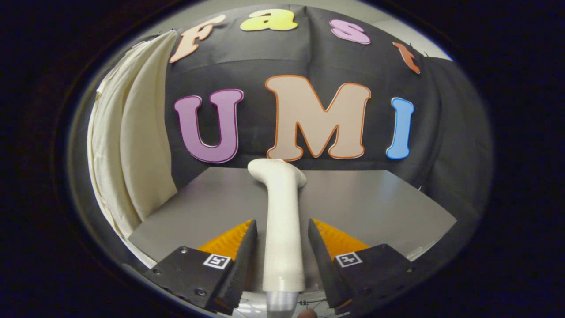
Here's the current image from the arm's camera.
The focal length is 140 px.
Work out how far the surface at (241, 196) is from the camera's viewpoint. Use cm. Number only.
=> 25.8
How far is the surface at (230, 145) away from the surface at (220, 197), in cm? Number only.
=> 29.0
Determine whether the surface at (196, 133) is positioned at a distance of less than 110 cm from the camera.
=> yes
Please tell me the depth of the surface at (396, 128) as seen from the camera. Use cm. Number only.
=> 47.9
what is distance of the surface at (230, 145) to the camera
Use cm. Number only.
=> 48.5
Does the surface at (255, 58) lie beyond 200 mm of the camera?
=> yes
